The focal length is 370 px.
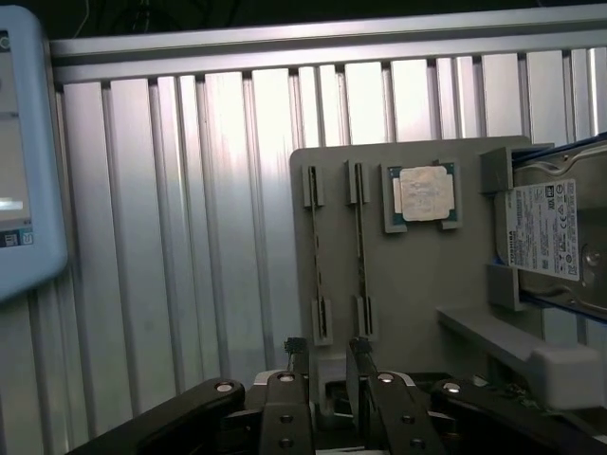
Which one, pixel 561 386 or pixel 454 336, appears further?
pixel 454 336

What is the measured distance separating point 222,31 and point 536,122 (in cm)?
28.3

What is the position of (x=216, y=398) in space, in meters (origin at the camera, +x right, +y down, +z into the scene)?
(-0.021, 0.042, 0.093)

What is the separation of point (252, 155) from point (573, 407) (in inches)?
10.67

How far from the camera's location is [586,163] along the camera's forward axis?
0.687 ft

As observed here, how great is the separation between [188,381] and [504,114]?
359mm

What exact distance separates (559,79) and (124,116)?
1.243 feet

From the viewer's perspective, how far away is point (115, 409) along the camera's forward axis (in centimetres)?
31.9

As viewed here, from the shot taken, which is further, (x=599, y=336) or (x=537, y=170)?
(x=599, y=336)

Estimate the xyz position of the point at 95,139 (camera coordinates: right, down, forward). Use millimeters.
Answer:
(-177, -79, 317)

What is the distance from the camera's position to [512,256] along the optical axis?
0.945ft

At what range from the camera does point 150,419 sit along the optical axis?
8.4 centimetres

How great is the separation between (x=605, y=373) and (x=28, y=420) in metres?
0.42

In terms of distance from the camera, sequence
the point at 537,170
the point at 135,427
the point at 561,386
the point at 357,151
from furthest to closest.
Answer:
the point at 357,151 → the point at 537,170 → the point at 561,386 → the point at 135,427

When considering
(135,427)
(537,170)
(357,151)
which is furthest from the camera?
(357,151)

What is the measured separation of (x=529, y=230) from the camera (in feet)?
0.87

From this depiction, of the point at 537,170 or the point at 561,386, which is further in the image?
the point at 537,170

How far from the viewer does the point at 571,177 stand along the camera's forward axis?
0.726 feet

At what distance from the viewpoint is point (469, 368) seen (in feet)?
1.04

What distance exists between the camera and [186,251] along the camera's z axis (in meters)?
0.32

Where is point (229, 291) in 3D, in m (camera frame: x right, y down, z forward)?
(-0.063, 0.051, 0.321)

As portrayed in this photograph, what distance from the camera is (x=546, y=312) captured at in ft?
1.07

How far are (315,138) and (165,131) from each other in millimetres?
129
